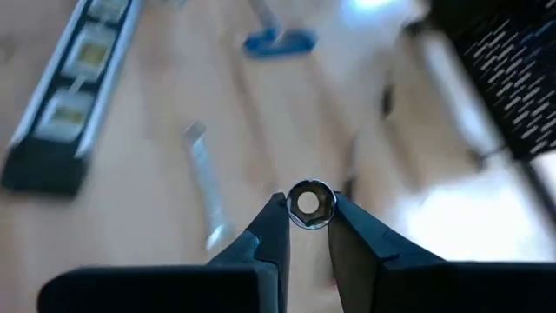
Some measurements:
<question>ok so the silver metal wrench located at (x=307, y=204) and pixel (x=526, y=43), which one is further away from the camera in this shot
Tell me briefly.</question>
<answer>Looks like pixel (x=526, y=43).</answer>
<question>What's the distance between pixel (x=96, y=163) and the silver metal wrench located at (x=307, y=204)? Tell me briefly.</question>
<answer>Roughly 7.1 inches.</answer>
<question>Depth reading at pixel (x=396, y=236)? Tell me briefly.</question>
<answer>Looks like 2.8 inches.</answer>
<question>Depth check: is pixel (x=417, y=58) in front of pixel (x=373, y=163) from the camera's point of view? Answer yes or no.</question>
<answer>no</answer>
<question>I'm trying to figure out if pixel (x=320, y=135) or pixel (x=203, y=98) is closer to the camera. Which? Answer in a sentence.</question>
<answer>It's pixel (x=203, y=98).</answer>
<question>need distance pixel (x=396, y=236) to pixel (x=526, y=43)
Tell me briefly.</question>
<answer>Just about 20.0 inches.</answer>
